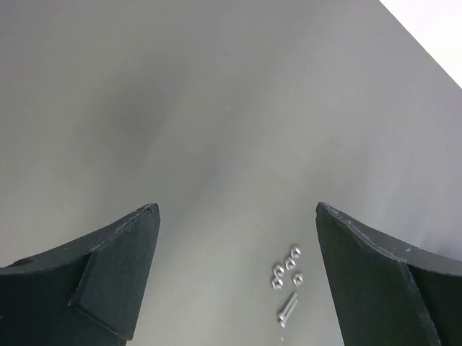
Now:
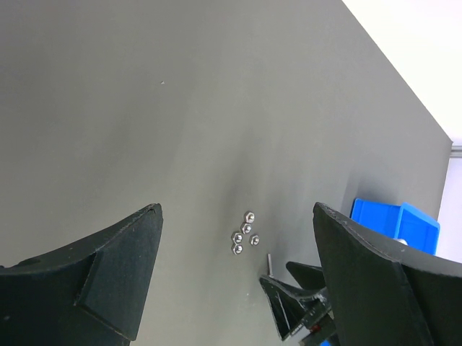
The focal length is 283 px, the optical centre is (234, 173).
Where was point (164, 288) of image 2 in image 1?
[194, 302]
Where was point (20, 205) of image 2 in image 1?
[90, 189]
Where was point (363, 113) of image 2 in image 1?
[447, 167]
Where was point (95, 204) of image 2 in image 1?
[148, 202]
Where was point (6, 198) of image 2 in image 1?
[82, 181]
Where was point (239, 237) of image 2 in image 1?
[281, 270]
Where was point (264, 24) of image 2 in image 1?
[334, 66]
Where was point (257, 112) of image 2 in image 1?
[317, 146]
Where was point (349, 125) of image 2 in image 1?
[427, 176]
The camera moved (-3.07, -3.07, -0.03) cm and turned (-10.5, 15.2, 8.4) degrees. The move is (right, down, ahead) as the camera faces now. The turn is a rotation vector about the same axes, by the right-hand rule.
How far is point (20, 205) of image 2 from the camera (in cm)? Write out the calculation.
In image 1: (90, 189)
Lens distortion: small
Corrected for the turn = (90, 189) rotated by (10.5, -15.2, -8.4) degrees = (-21, 166)
Parallax in x = -21 - 20 = -41 px
Pixels from centre = -21 - 234 = -255 px
Depth = (focal length * move right - pixels from centre * move ahead) / parallax = (283 * (-3.07) - (-255) * (-0.03)) / (-41) = (-868.81 - 7.65) / (-41) = -876.46 / (-41) = 21.4 cm
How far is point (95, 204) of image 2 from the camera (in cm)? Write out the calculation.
In image 1: (148, 202)
Lens distortion: small
Corrected for the turn = (148, 202) rotated by (10.5, -15.2, -8.4) degrees = (60, 170)
Parallax in x = 60 - 95 = -35 px
Pixels from centre = 60 - 234 = -174 px
Depth = (focal length * move right - pixels from centre * move ahead) / parallax = (283 * (-3.07) - (-174) * (-0.03)) / (-35) = (-868.81 - 5.22) / (-35) = -874.03 / (-35) = 25.0 cm
